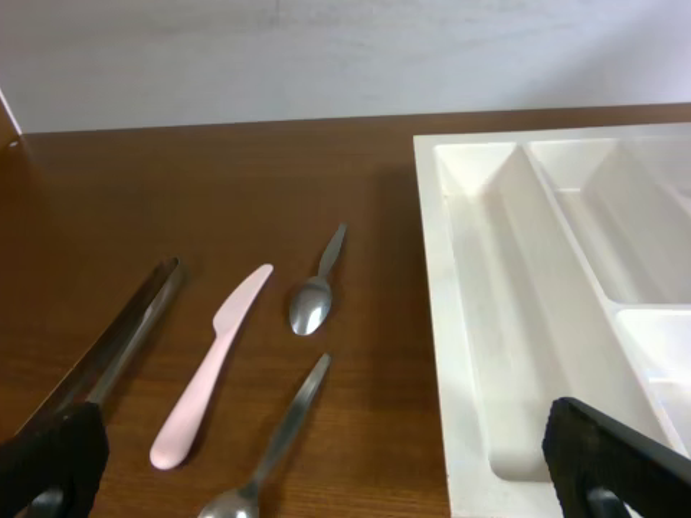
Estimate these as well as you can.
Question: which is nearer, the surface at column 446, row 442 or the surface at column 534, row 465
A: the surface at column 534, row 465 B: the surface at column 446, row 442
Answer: B: the surface at column 446, row 442

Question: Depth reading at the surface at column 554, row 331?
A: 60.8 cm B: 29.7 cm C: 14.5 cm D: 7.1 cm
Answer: B: 29.7 cm

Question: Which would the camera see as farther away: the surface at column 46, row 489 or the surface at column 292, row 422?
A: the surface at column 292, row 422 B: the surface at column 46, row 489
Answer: A: the surface at column 292, row 422

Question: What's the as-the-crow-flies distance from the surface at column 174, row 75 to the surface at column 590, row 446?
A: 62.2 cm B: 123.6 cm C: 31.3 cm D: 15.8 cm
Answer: A: 62.2 cm

